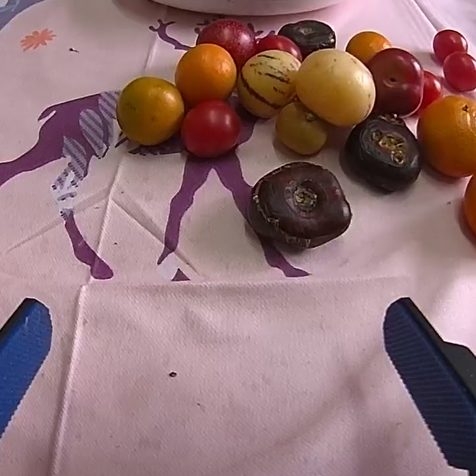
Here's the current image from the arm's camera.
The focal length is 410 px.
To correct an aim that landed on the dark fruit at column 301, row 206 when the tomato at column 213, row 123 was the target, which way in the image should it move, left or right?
left

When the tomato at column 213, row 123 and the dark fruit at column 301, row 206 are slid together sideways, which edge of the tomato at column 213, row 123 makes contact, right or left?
right

